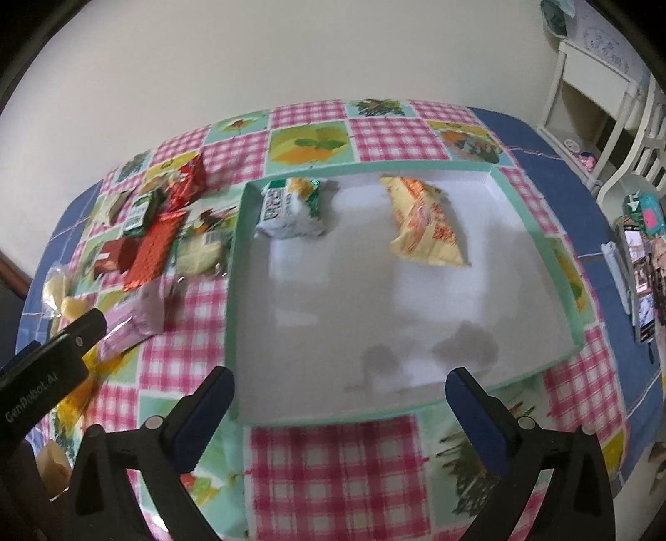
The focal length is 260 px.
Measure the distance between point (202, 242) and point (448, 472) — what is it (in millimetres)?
293

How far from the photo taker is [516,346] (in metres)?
0.18

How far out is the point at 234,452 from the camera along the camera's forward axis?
157mm

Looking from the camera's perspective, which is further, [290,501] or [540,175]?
[540,175]

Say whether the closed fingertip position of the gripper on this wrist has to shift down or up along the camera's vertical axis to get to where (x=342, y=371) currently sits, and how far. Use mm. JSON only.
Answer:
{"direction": "down", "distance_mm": 21}

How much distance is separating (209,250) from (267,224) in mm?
62

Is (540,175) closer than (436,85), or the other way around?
(540,175)

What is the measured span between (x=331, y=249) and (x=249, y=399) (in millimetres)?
147

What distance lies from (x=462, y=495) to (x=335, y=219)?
26.7 centimetres

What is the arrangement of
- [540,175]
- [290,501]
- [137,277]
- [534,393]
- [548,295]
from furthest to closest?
[540,175] > [137,277] > [548,295] > [534,393] > [290,501]

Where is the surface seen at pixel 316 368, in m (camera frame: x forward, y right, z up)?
(0.185, -0.016, -0.056)

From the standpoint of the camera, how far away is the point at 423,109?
0.35m

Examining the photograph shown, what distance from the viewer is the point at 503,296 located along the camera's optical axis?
0.651ft

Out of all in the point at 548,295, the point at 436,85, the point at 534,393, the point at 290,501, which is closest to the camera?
the point at 290,501

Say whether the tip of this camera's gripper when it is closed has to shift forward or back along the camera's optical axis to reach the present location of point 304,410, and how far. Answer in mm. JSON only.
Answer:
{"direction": "forward", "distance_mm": 42}

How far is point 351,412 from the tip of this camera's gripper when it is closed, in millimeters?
63

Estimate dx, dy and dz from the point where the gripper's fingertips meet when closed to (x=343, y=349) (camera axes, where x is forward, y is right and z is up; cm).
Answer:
(6.1, 0.3, -0.6)

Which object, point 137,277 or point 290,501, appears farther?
point 137,277

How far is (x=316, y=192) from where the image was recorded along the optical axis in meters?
0.24

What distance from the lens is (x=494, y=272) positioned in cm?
20.9

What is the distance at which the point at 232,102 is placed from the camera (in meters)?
0.35

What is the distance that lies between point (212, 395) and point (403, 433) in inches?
5.35

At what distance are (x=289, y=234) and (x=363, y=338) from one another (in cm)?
11.8

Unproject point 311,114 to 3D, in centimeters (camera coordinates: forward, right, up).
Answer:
(34.8, -4.4, 29.6)

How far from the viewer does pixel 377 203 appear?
0.832 feet

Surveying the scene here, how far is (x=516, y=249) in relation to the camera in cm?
21.9

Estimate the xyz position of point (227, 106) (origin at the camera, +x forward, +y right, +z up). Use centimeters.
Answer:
(35.2, -20.7, 35.0)
